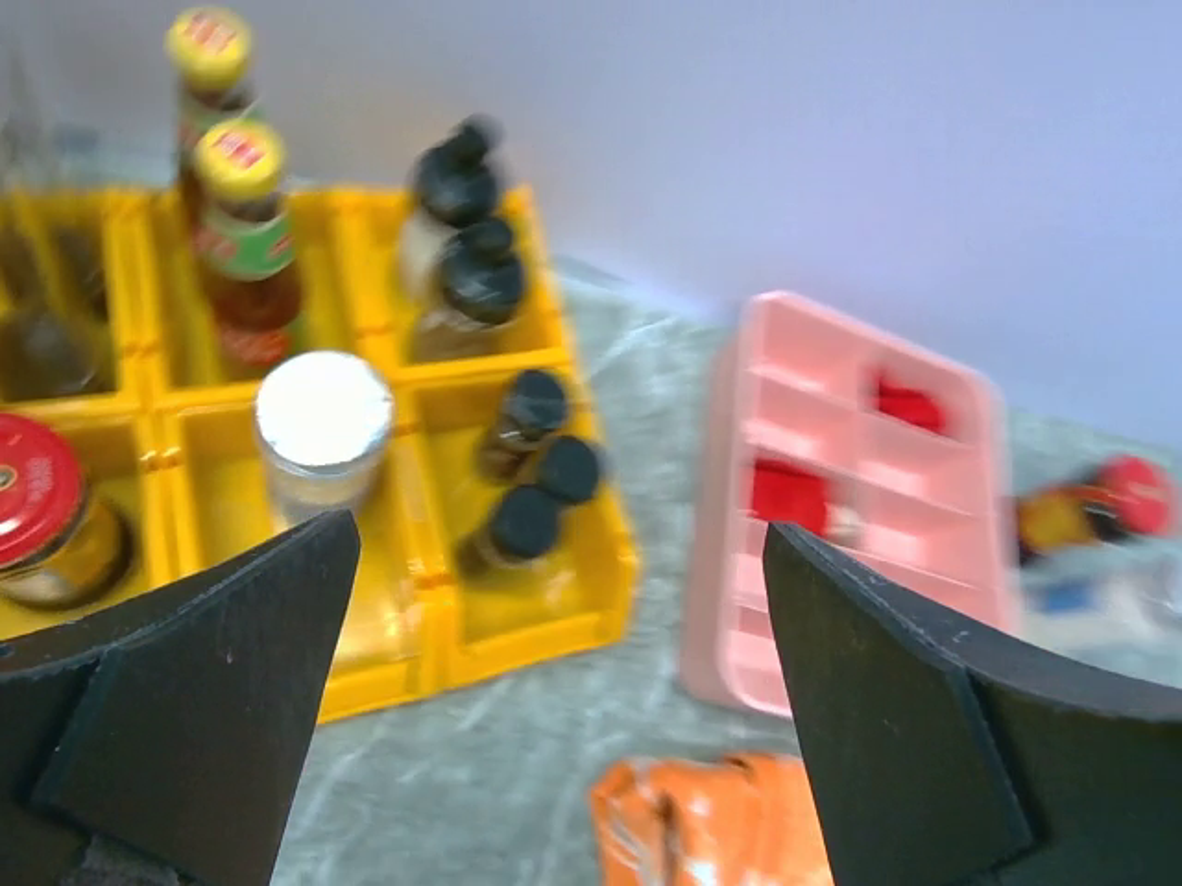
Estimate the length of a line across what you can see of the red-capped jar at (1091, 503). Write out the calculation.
Real size ≈ 5.4 cm
Endpoints: (1085, 474), (1100, 541)
Apparent size = √((1100 - 1085)² + (541 - 474)²) = 69 px
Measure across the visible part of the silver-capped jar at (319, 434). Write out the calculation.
Real size ≈ 5.8 cm
Endpoints: (259, 447), (391, 420)
Apparent size = √((391 - 259)² + (447 - 420)²) = 135 px
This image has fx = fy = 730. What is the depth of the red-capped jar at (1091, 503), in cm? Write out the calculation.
Depth = focal length · real size / apparent size = 730 · 5.4 / 69 = 57.1 cm
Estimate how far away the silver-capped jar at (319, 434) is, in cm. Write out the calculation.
Depth = focal length · real size / apparent size = 730 · 5.8 / 135 = 31.4 cm
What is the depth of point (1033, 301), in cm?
59.3
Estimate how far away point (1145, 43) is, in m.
0.387
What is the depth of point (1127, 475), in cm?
55.0
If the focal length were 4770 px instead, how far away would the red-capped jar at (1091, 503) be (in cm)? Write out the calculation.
Depth = focal length · real size / apparent size = 4770 · 5.4 / 69 = 373.3 cm
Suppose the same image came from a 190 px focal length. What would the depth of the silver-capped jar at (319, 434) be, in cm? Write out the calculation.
Depth = focal length · real size / apparent size = 190 · 5.8 / 135 = 8.2 cm
